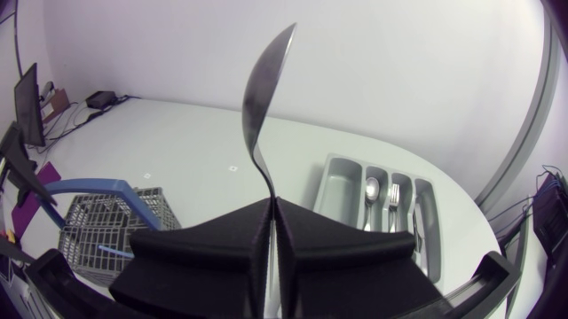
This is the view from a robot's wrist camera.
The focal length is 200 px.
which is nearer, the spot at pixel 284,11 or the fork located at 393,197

the fork located at 393,197

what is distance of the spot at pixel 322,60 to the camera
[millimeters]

532 millimeters

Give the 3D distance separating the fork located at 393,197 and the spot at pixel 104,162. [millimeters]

828 millimeters

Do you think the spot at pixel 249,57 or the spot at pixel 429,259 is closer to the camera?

the spot at pixel 429,259

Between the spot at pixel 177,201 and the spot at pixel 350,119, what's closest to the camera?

the spot at pixel 177,201

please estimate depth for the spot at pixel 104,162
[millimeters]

473 millimeters

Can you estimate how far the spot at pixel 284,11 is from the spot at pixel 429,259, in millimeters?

695 millimeters

